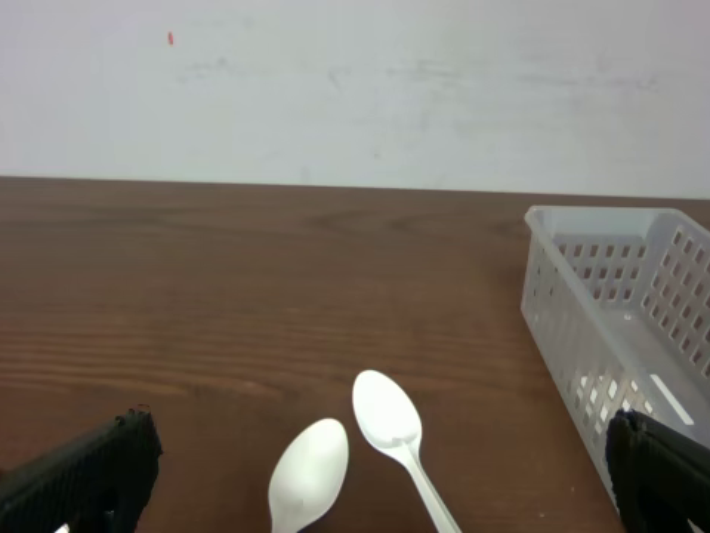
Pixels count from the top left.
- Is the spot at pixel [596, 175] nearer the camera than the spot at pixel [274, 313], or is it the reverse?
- The spot at pixel [274, 313]
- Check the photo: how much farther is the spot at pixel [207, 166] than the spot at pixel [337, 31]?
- 0.092 meters
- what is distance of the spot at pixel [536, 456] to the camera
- 0.279 meters
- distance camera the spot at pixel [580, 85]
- 0.532 meters
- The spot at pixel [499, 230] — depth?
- 0.522 meters
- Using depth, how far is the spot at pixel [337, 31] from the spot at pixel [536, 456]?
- 0.446 meters
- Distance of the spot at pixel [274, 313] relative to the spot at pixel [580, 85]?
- 0.427 meters
